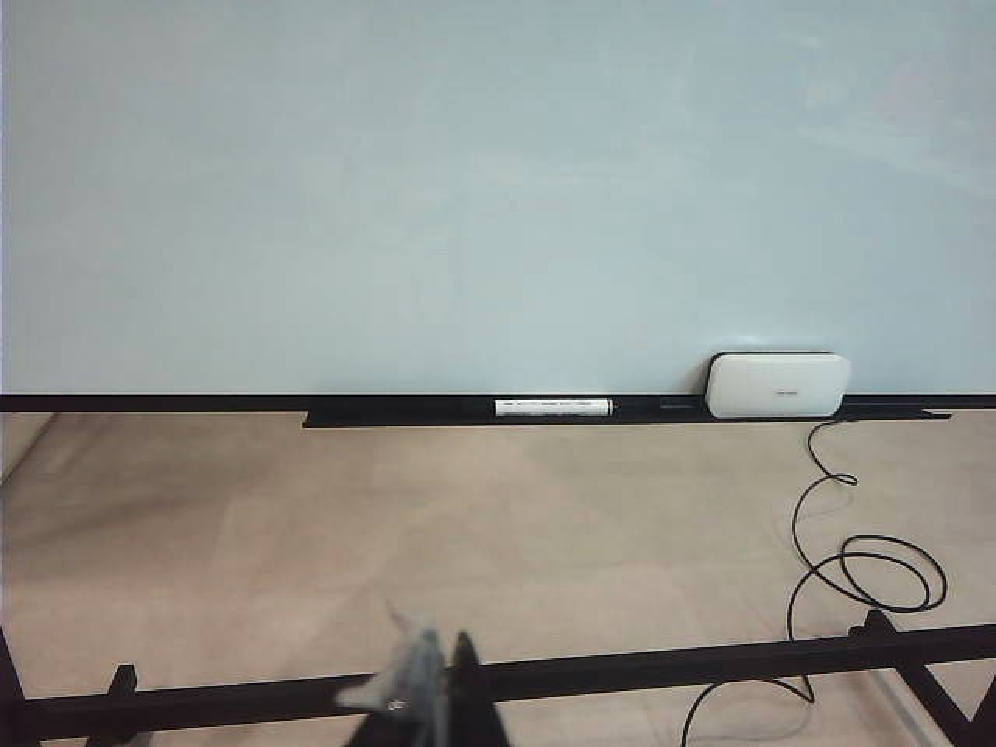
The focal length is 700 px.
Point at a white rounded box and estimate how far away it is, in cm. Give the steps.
Location: (778, 385)
Opposite edges: (705, 385), (845, 385)
Size in pixels = 845 - 705 = 140 px
Actual size ≈ 13.2 cm
Depth = focal length · actual size / size in pixels = 700 · 13.2 / 140 = 66.0 cm
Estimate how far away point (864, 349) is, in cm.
67.1
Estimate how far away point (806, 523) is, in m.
1.625
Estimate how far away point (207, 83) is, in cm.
49.5
